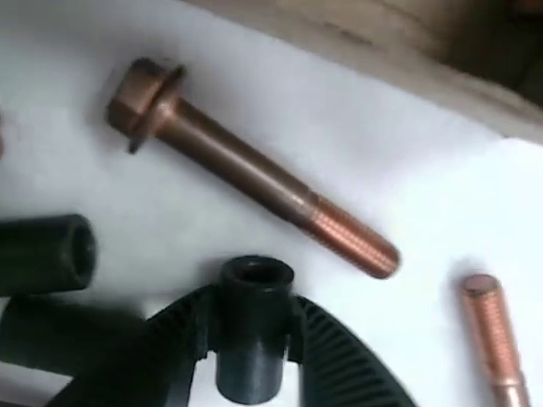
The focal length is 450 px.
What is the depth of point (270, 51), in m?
0.103
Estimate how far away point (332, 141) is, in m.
0.111
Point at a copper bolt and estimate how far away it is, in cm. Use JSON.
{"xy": [244, 168], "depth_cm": 10.3}
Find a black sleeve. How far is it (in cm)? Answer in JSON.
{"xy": [252, 348], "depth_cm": 11.8}
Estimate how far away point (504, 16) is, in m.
0.101
